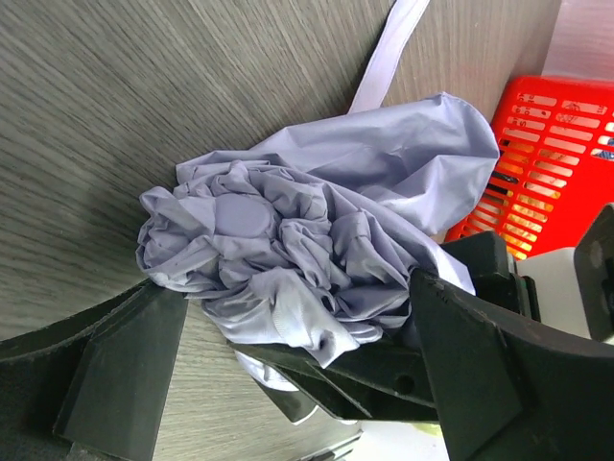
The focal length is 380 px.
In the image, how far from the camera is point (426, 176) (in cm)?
16.3

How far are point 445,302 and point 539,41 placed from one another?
1.879 ft

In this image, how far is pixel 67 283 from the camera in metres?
0.123

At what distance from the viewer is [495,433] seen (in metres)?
0.084

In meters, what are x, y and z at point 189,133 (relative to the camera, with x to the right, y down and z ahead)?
(-0.043, -0.036, 0.136)

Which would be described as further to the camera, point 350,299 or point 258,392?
point 258,392

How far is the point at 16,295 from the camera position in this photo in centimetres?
11.2

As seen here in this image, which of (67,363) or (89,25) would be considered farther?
(89,25)

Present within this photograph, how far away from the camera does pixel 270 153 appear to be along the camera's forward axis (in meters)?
0.153

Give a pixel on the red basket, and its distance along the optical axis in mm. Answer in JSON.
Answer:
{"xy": [547, 163], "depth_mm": 459}

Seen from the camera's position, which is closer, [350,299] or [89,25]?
[89,25]

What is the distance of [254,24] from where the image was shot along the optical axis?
0.451 ft

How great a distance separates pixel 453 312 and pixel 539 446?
0.127 feet

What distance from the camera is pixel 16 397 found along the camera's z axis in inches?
2.39

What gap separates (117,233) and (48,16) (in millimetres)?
66

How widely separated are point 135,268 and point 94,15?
0.276 ft

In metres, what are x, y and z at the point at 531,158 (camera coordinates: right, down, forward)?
(0.280, -0.092, 0.469)

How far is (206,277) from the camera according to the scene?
0.122 m
